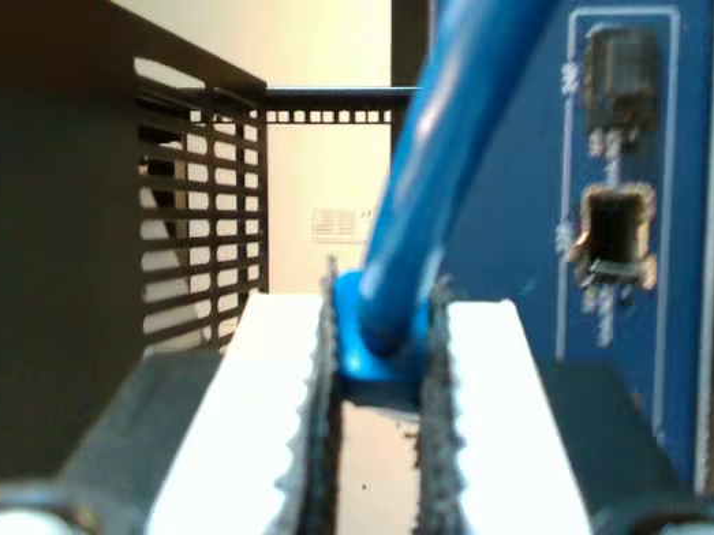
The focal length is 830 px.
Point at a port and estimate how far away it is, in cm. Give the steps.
Position in the image: (610, 253)
Edges: (613, 187), (614, 283)
Size in pixels = √((614 - 613)² + (283 - 187)²) = 96 px
Real size ≈ 1.5 cm
Depth = focal length · real size / size in pixels = 830 · 1.5 / 96 = 13.0 cm
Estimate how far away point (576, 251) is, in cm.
13.6
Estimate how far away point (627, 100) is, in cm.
13.0
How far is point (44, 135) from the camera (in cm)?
30.3
